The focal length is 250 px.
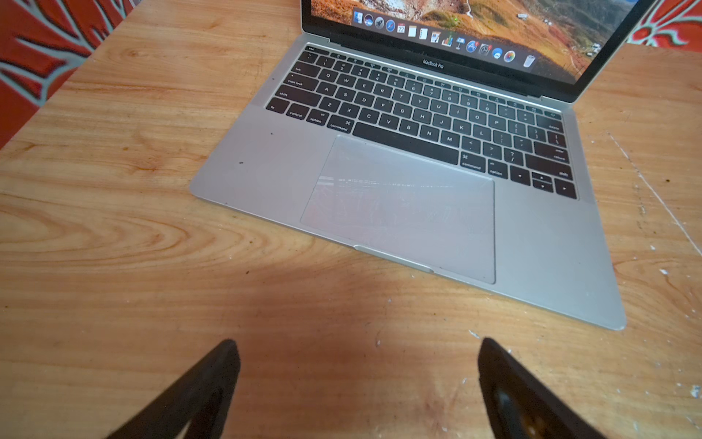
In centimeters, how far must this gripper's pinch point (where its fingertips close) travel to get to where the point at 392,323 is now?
6.4

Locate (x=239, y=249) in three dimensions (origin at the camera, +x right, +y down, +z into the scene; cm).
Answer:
(-7.9, 2.4, 16.7)

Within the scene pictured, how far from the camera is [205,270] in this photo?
0.521 ft

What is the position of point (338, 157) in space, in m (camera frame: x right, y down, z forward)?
(-0.014, -0.043, 0.207)

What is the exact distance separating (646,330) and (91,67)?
0.503 m

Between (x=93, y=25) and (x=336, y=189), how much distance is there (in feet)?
1.044

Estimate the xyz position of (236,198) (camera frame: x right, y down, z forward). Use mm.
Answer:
(-88, -9, 181)

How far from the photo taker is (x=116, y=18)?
279 millimetres

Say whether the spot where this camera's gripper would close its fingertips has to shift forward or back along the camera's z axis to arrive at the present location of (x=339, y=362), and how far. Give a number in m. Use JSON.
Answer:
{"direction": "forward", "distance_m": 0.046}

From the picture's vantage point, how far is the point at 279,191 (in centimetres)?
18.7

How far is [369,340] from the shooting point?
148 mm

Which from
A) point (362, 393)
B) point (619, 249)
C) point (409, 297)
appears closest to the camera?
point (362, 393)

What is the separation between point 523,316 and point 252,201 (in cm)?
20.0

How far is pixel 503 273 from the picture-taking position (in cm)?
17.0

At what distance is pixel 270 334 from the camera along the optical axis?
0.145m

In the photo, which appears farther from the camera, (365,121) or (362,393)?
(365,121)

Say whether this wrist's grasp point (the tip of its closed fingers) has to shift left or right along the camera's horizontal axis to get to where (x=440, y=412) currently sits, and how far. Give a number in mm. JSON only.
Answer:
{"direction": "right", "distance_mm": 47}

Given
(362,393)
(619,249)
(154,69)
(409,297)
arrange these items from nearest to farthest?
1. (362,393)
2. (409,297)
3. (619,249)
4. (154,69)

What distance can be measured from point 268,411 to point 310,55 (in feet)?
0.961

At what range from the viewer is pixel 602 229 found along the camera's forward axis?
0.639 ft

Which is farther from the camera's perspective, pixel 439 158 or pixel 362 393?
pixel 439 158

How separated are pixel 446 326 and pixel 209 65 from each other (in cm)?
31.1

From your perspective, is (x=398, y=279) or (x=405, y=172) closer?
(x=398, y=279)

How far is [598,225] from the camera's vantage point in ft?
0.644

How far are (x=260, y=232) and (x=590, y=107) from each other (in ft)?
1.209

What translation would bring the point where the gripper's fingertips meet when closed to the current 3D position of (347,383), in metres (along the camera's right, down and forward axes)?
(-0.005, 0.039, 0.042)

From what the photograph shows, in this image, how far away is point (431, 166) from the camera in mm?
210
